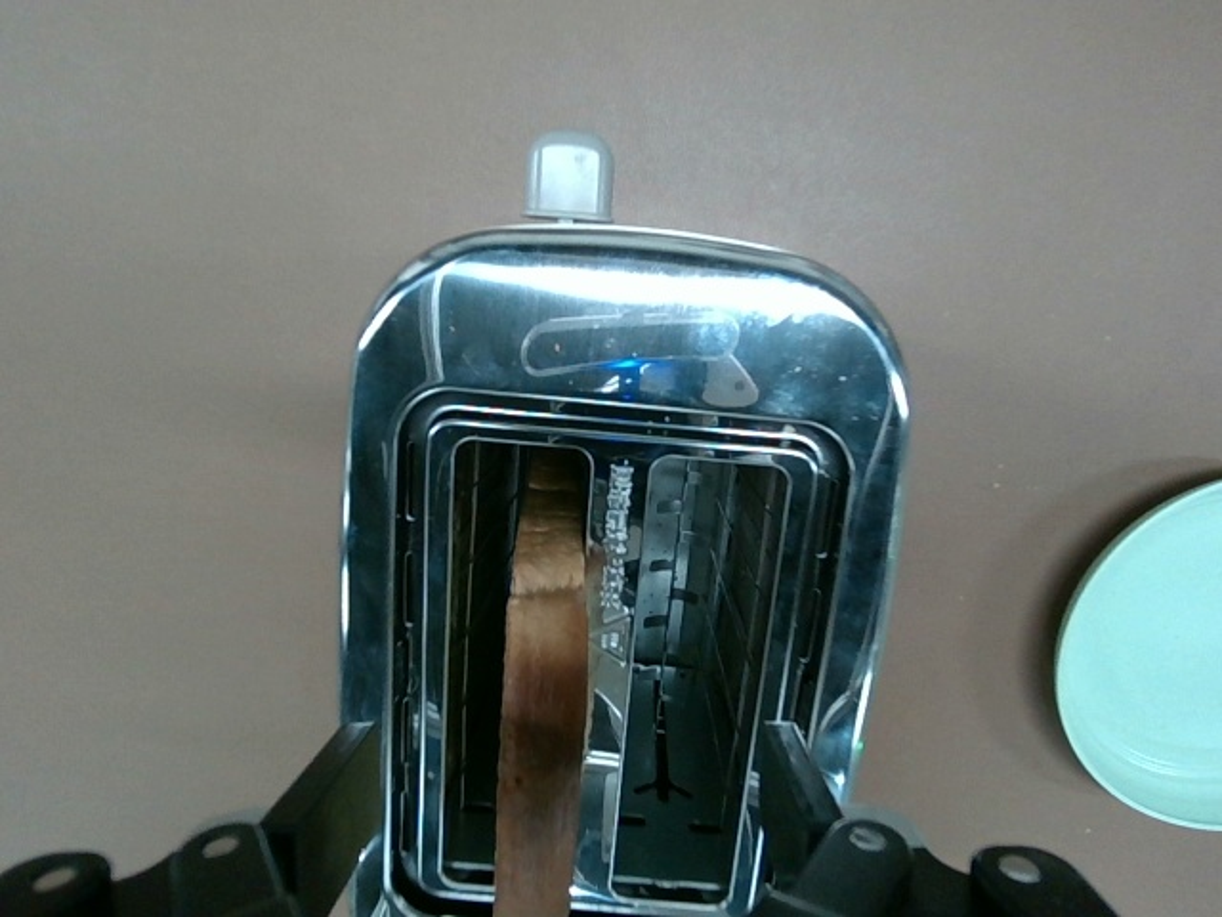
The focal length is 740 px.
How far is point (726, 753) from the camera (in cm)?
24.1
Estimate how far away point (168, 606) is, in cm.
40.3
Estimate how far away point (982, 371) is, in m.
0.365
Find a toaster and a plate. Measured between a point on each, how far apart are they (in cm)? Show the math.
Toaster: at (718, 381), depth ≈ 18.4 cm
Plate: at (1138, 650), depth ≈ 38.9 cm
Offset in the image plane ≈ 27.8 cm
Depth offset = 38.9 − 18.4 = 20.5 cm
Straight-line distance = √(offset in the image plane² + depth offset²) = √(27.8² + 20.5²) = 34.5 cm
